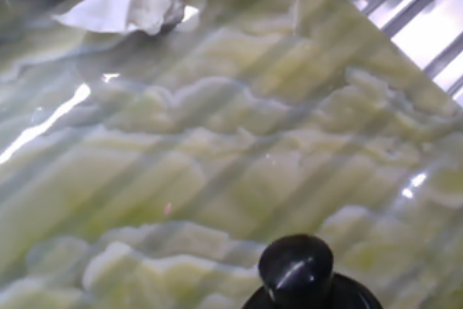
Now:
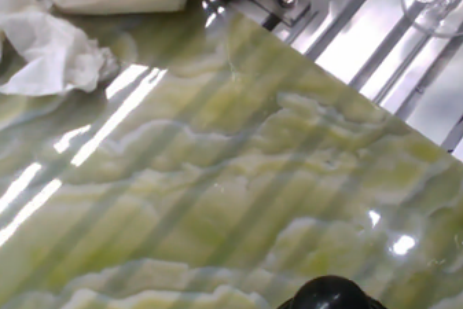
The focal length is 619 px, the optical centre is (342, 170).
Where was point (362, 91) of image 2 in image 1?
[436, 79]
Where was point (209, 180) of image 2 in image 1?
[262, 150]
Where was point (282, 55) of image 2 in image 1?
[357, 26]
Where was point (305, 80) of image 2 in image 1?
[378, 58]
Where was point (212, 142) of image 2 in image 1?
[270, 109]
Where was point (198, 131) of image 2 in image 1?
[258, 95]
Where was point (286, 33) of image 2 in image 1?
[364, 3]
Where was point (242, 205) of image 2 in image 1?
[293, 181]
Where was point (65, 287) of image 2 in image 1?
[100, 237]
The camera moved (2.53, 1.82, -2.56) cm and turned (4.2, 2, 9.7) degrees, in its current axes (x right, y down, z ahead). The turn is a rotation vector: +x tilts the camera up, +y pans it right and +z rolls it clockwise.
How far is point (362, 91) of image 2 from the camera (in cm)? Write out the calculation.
Match in image 1: (436, 79)
Lens distortion: small
Corrected for the turn = (436, 79) rotated by (-4.2, -2, -9.7) degrees = (401, 113)
Shift in x = 401 - 362 = 39 px
Pixels from centre = 401 - 342 = 59 px
Depth = (focal length × move right - pixels from centre × move ahead) / shift = (619 × 2.53 - 59 × (-2.56)) / 39 = (1566.07 - (-151.04)) / 39 = 1717.11 / 39 = 44.0 cm
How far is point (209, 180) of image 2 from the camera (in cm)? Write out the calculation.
Match in image 1: (262, 150)
Lens distortion: small
Corrected for the turn = (262, 150) rotated by (-4.2, -2, -9.7) degrees = (242, 211)
Shift in x = 242 - 209 = 33 px
Pixels from centre = 242 - 342 = -100 px
Depth = (focal length × move right - pixels from centre × move ahead) / shift = (619 × 2.53 - (-100) × (-2.56)) / 33 = (1566.07 - 256) / 33 = 1310.07 / 33 = 39.7 cm
